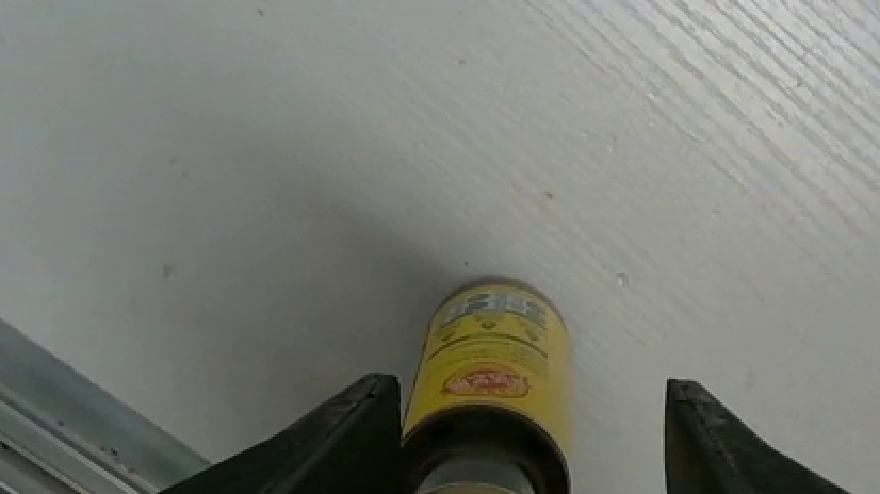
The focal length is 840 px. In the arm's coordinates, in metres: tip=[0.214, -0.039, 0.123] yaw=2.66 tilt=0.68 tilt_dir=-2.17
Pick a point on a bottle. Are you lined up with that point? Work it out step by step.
Bottle: pixel (489, 399)
Where the gripper would land if lowered straight down: (516, 301)
Gap right in the image ≈ -0.007 m
Gap up in the image ≈ -0.006 m
Image right, in the arm's axes = (cos(yaw), sin(yaw)) = (cos(2.66), sin(2.66)) = (-0.886, 0.463)
Image up, in the arm's axes = (-sin(yaw), cos(yaw)) = (-0.463, -0.886)
Move = gap right · image right + gap up · image up = -0.007 · (-0.886, 0.463) + (-0.006) · (-0.463, -0.886) = (0.009, 0.002) m
Target = tip + move = (0.214, -0.039) + (0.009, 0.002) = (0.223, -0.037) m
Length of the move = √(0.009² + 0.002²) = 0.009 m
Lined up (within 0.02 m)? 0.009 < 0.02, so yes
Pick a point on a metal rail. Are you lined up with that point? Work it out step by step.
Metal rail: pixel (22, 367)
Where the gripper would land if lowered straight down: (516, 301)
Gap right in the image ≈ -0.163 m
Gap up in the image ≈ -0.031 m
Image right, in the arm's axes = (cos(yaw), sin(yaw)) = (cos(2.66), sin(2.66)) = (-0.886, 0.463)
Image up, in the arm's axes = (-sin(yaw), cos(yaw)) = (-0.463, -0.886)
Move = gap right · image right + gap up · image up = -0.163 · (-0.886, 0.463) + (-0.031) · (-0.463, -0.886) = (0.159, -0.048) m
Target = tip + move = (0.214, -0.039) + (0.159, -0.048) = (0.373, -0.087) m
Length of the move = √(0.159² + (-0.048)²) = 0.166 m
Lined up (within 0.02 m)? 0.166 ≥ 0.02, so no
